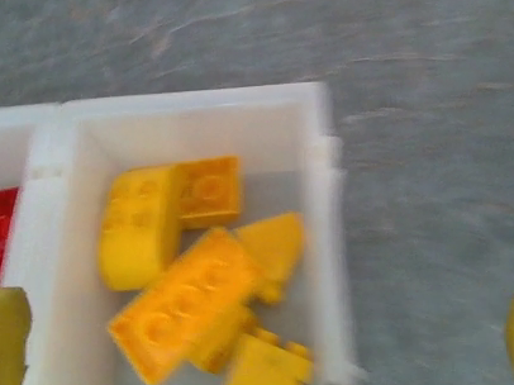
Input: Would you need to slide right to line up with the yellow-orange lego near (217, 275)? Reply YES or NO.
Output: NO
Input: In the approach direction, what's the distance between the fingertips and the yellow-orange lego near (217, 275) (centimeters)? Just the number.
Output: 9.8
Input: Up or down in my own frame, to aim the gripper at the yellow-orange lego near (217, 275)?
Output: down
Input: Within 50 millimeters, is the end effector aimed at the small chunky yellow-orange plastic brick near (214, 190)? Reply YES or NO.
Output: NO
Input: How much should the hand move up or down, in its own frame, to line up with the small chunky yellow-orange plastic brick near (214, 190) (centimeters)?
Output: down 7.0
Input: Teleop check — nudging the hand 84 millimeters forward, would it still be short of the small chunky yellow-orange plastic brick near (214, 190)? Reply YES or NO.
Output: YES
